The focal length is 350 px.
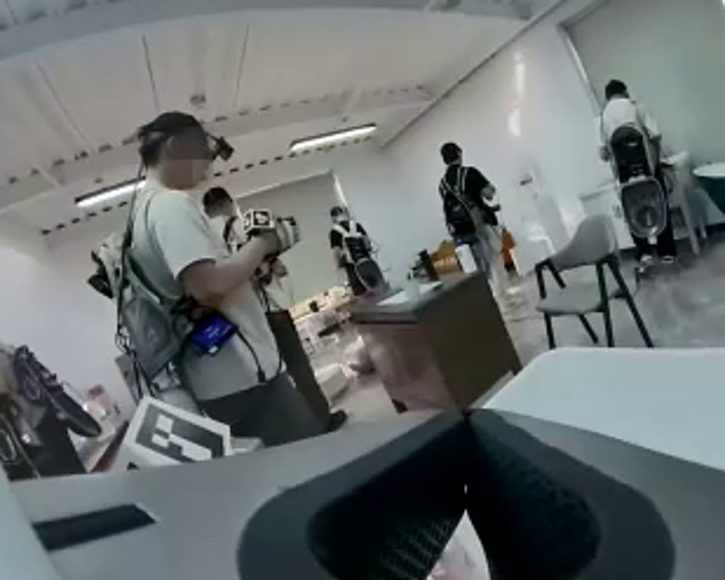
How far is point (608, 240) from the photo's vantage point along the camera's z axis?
148.6 cm

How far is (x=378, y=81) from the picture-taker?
3.894 metres

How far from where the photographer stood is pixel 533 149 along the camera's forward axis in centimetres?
355.5

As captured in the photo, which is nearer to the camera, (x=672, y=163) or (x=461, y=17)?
(x=672, y=163)

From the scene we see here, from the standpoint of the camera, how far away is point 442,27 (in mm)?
2930

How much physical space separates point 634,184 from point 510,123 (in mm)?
2136

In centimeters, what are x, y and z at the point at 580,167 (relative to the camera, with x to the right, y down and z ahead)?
(228.9, -128.8, 313.5)

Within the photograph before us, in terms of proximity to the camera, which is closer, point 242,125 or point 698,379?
point 698,379

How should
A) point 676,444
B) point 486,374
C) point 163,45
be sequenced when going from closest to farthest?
point 676,444 → point 486,374 → point 163,45

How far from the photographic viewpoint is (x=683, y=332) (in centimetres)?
142.9

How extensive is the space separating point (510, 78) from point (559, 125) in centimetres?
87.2

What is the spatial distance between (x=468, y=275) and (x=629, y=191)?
1.611 metres

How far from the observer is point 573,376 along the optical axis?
0.865m

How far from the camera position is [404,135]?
5.249 meters

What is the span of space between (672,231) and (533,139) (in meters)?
2.000

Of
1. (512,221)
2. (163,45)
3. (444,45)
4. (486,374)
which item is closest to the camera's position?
(486,374)

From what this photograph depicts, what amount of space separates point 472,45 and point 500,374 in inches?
151.93

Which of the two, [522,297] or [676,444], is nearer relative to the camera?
[676,444]

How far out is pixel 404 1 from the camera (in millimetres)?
2241

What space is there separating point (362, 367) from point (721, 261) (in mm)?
3139

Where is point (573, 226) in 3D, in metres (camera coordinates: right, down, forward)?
(2.386, -0.692, 3.509)

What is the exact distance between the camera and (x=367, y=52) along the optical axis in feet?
10.360

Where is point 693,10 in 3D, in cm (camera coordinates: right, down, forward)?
(266.5, -236.2, 155.5)
